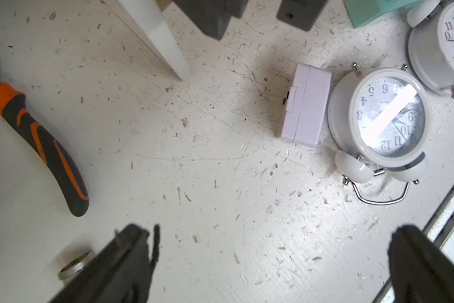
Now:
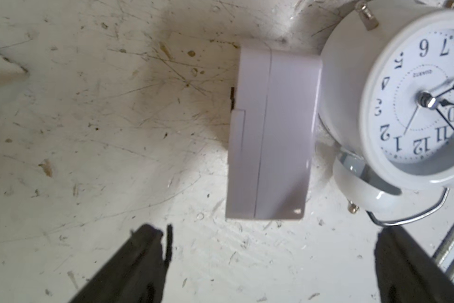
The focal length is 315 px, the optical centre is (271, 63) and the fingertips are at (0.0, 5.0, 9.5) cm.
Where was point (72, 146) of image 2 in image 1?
[199, 114]
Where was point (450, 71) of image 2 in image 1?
[400, 104]
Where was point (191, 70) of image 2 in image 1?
[264, 88]
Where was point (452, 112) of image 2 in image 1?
[403, 129]
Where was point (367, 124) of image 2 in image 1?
[353, 122]
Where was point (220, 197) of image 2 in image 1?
[267, 165]
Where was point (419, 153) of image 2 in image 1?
[384, 150]
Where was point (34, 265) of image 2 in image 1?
[163, 177]
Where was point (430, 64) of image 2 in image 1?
[389, 98]
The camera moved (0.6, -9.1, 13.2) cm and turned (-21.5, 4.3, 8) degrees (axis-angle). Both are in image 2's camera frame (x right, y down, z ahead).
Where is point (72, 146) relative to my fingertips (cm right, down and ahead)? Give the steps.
Match in image 1: (199, 114)
Lens distortion: small
With the camera's turn undone = (199, 114) rotated by (21.5, -4.3, -8) degrees = (173, 6)
Shift in y = 6 − 146 = -140 px
Pixels from centre = 6 − 63 = -57 px
Depth = (focal length × move down − pixels from centre × move ahead) ÷ shift = (315 × (-9.1) − (-57) × 13.2) ÷ (-140) = (-2866.5 − (-752.4)) ÷ (-140) = -2114.1 ÷ (-140) = 15.1 cm
Right of the camera ≈ -9.6 cm
Down from the camera ≈ 3.7 cm
Offset = (right, down, depth) − fingertips = (-9.6, 3.7, 15.1) − (0.0, 5.0, 9.5) = (-9.6, -1.3, 5.6) cm
Between the fingers? no
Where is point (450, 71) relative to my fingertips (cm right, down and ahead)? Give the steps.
Match in image 1: (400, 104)
Lens distortion: small
With the camera's turn undone = (400, 104) rotated by (21.5, -4.3, -8) degrees = (373, -32)
Shift in y = -32 − 71 = -103 px
Pixels from centre = -32 − 63 = -95 px
Depth = (focal length × move down − pixels from centre × move ahead) ÷ shift = (315 × (-9.1) − (-95) × 13.2) ÷ (-103) = (-2866.5 − (-1254)) ÷ (-103) = -1612.5 ÷ (-103) = 15.7 cm
Right of the camera = (x − centre x) × depth ÷ focal length = (450 − 271) × 15.7 ÷ 315 = 8.9 cm
Down from the camera = (y − centre y) × depth ÷ focal length = (71 − 63) × 15.7 ÷ 315 = 0.4 cm
Offset = (right, down, depth) − fingertips = (8.9, 0.4, 15.7) − (0.0, 5.0, 9.5) = (8.9, -4.6, 6.2) cm
Between the fingers? no
